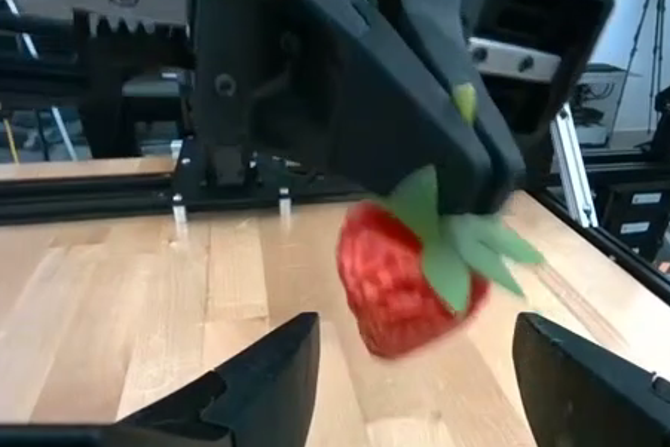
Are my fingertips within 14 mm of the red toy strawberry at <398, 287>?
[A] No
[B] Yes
A
